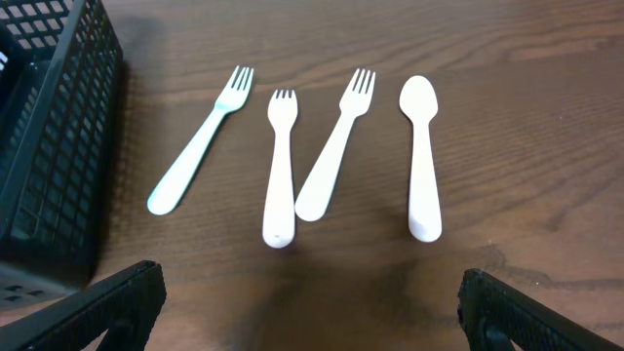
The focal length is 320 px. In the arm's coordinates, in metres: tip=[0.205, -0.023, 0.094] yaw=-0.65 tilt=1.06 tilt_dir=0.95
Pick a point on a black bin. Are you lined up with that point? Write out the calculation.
Black bin: pixel (61, 57)
Where the gripper would land, going straight down: (318, 344)
Error right in the image ≈ -0.159 m
Error up in the image ≈ 0.150 m
Image right, in the arm's axes = (cos(yaw), sin(yaw)) = (cos(-0.65), sin(-0.65)) = (0.796, -0.605)
Image up, in the arm's axes = (-sin(yaw), cos(yaw)) = (0.605, 0.796)
Move = error right · image right + error up · image up = -0.159 · (0.796, -0.605) + 0.150 · (0.605, 0.796) = (-0.036, 0.216) m
Target = tip + move = (0.205, -0.023) + (-0.036, 0.216) = (0.169, 0.193) m
Distance to move = √((-0.036)² + 0.216²) = 0.219 m
Lined up (within 0.02 m)? 0.219 ≥ 0.02, so no
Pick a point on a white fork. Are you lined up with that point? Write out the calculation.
White fork: pixel (278, 223)
Where the gripper would land, going straight down: (318, 344)
Error right in the image ≈ -0.027 m
Error up in the image ≈ 0.076 m
Image right, in the arm's axes = (cos(yaw), sin(yaw)) = (cos(-0.65), sin(-0.65)) = (0.796, -0.605)
Image up, in the arm's axes = (-sin(yaw), cos(yaw)) = (0.605, 0.796)
Move = error right · image right + error up · image up = -0.027 · (0.796, -0.605) + 0.076 · (0.605, 0.796) = (0.024, 0.077) m
Target = tip + move = (0.205, -0.023) + (0.024, 0.077) = (0.229, 0.054) m
Distance to move = √(0.024² + 0.077²) = 0.081 m
Lined up (within 0.02 m)? 0.081 ≥ 0.02, so no
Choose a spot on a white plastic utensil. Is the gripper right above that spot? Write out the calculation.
White plastic utensil: pixel (416, 101)
Where the gripper would land, going straight down: (318, 344)
Error right in the image ≈ 0.092 m
Error up in the image ≈ 0.197 m
Image right, in the arm's axes = (cos(yaw), sin(yaw)) = (cos(-0.65), sin(-0.65)) = (0.796, -0.605)
Image up, in the arm's axes = (-sin(yaw), cos(yaw)) = (0.605, 0.796)
Move = error right · image right + error up · image up = 0.092 · (0.796, -0.605) + 0.197 · (0.605, 0.796) = (0.192, 0.101) m
Target = tip + move = (0.205, -0.023) + (0.192, 0.101) = (0.397, 0.078) m
Distance to move = √(0.192² + 0.101²) = 0.217 m
Lined up (within 0.02 m)? 0.217 ≥ 0.02, so no
